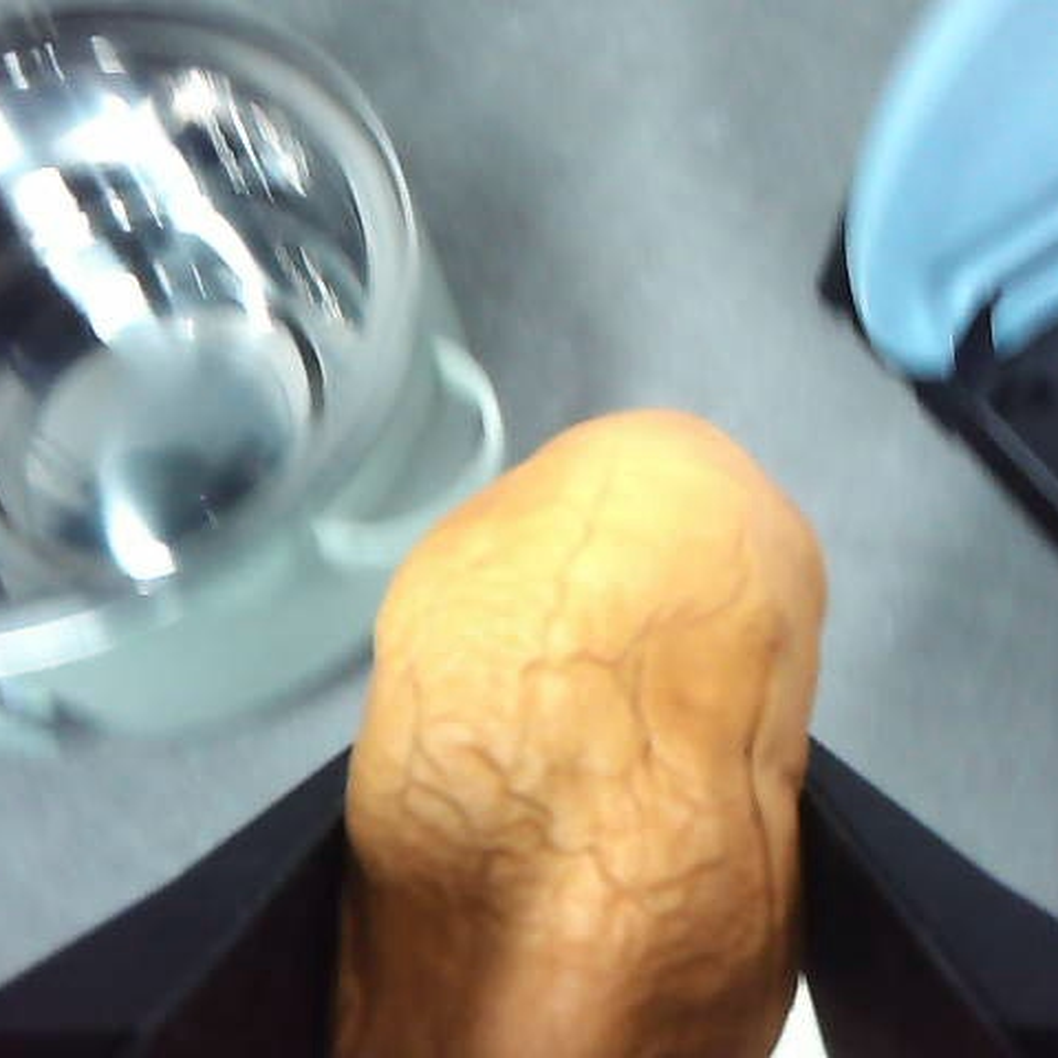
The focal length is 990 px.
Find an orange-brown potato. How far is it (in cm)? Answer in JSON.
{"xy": [580, 759], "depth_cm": 8.7}
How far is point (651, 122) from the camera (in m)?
0.485
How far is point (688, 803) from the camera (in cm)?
8.6
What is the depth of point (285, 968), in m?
0.088
